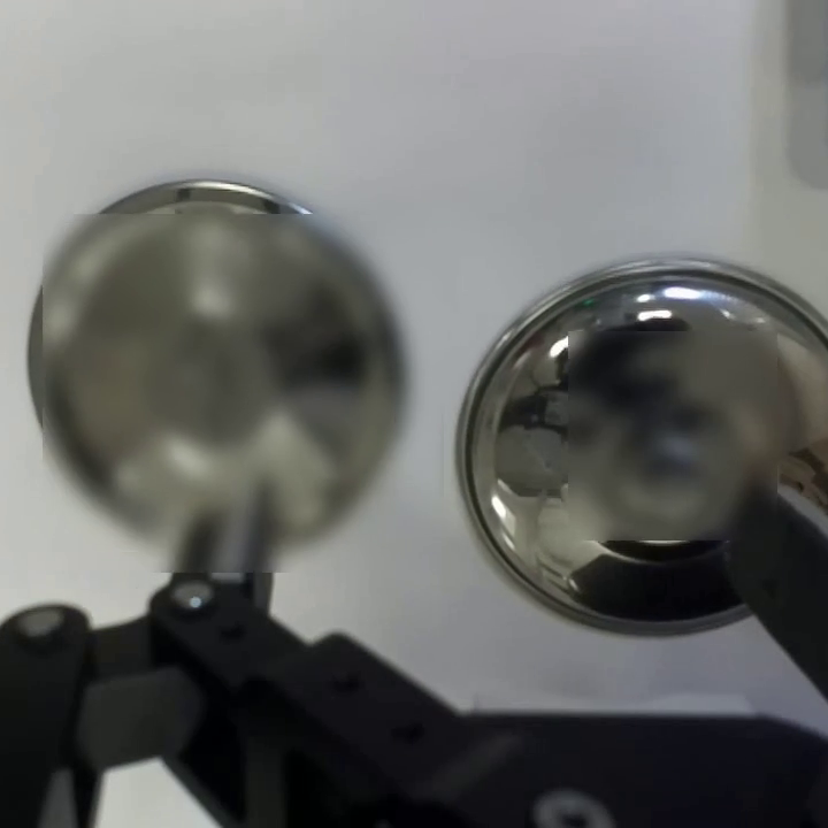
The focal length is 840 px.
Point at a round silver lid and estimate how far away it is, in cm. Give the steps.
Pixel: (665, 395)
Opposite edges: (507, 576), (808, 308)
Size in pixels = √((808 - 507)² + (576 - 308)²) = 403 px
True size ≈ 9.8 cm
Distance = focal length · true size / size in pixels = 840 · 9.8 / 403 = 20.4 cm
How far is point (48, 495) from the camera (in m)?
0.244
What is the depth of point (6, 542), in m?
0.251
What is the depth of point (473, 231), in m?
0.204
